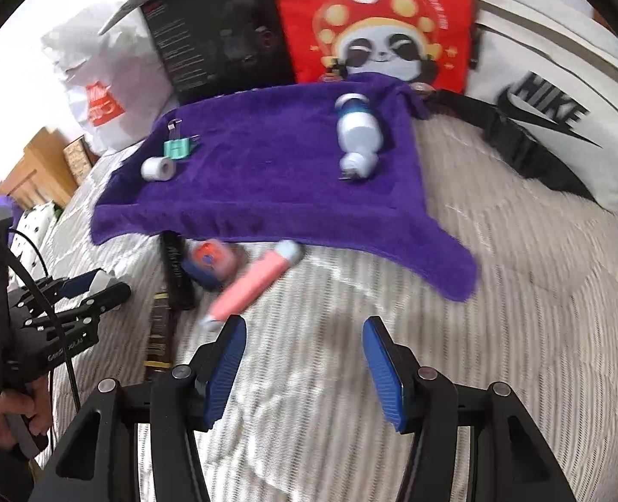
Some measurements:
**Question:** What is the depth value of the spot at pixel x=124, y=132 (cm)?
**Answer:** 34.2 centimeters

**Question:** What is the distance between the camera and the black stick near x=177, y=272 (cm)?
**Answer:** 18.8 centimeters

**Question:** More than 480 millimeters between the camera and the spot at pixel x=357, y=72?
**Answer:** no

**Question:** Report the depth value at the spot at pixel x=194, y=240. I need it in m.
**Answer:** 0.218 meters

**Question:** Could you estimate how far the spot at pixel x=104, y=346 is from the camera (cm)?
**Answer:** 17.6 centimeters

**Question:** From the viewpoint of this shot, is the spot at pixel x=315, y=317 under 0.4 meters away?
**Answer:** yes

